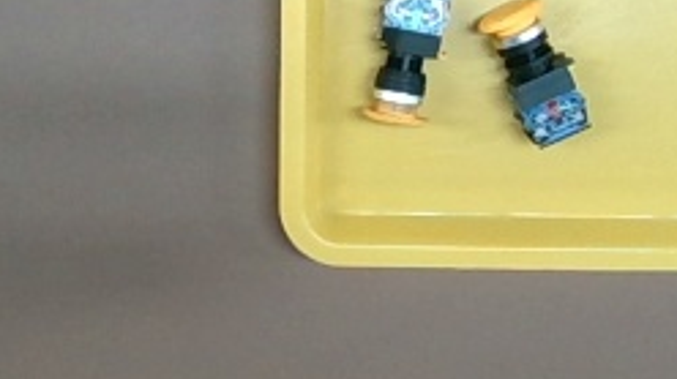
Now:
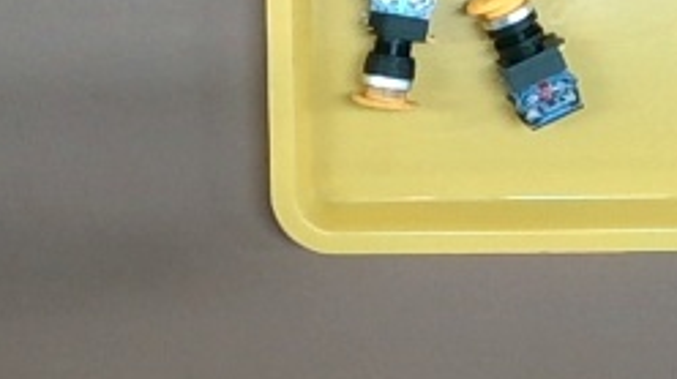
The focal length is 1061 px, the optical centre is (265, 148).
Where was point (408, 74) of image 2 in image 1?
[418, 90]
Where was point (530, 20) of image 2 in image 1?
[541, 40]
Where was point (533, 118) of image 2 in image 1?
[541, 137]
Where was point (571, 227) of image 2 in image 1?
[575, 245]
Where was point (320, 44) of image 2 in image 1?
[332, 58]
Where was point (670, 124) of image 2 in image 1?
[674, 145]
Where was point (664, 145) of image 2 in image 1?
[668, 167]
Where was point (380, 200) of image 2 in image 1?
[387, 214]
